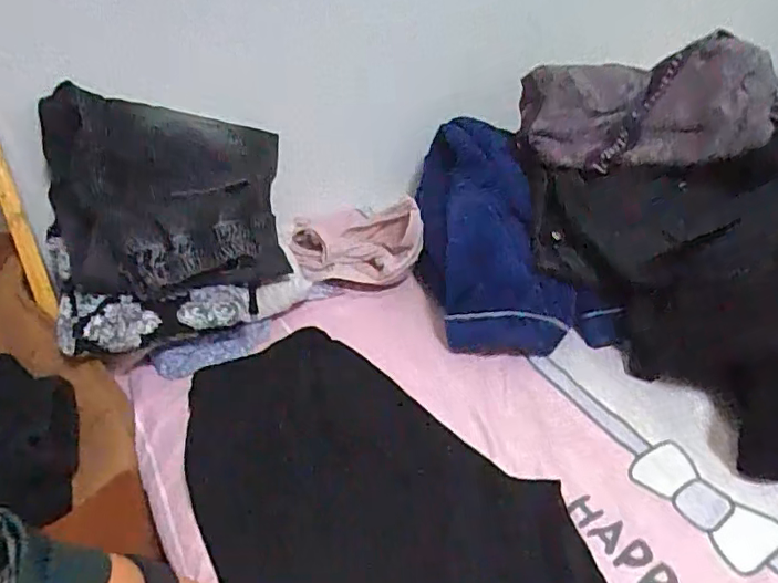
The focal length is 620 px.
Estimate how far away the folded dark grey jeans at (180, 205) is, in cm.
83.2
